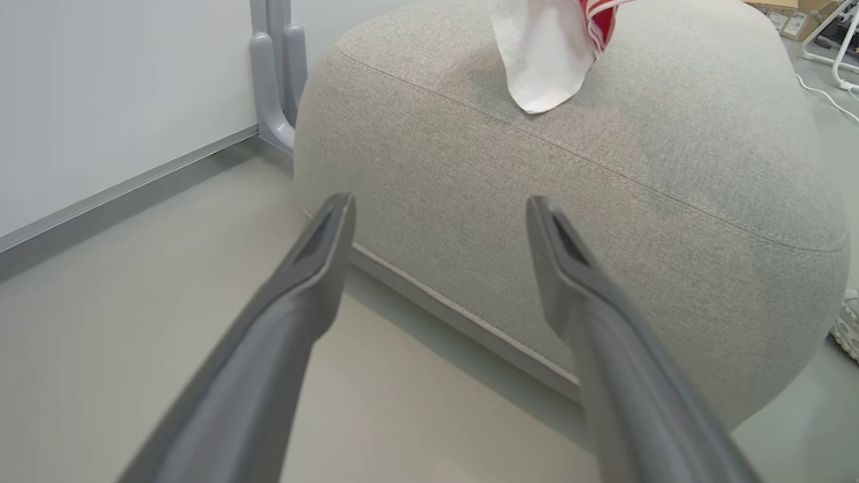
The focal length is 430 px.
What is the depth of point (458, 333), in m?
0.575
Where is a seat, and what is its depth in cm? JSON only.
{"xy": [613, 171], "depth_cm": 34.9}
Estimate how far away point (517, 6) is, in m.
0.351
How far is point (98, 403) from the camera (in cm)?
43.1
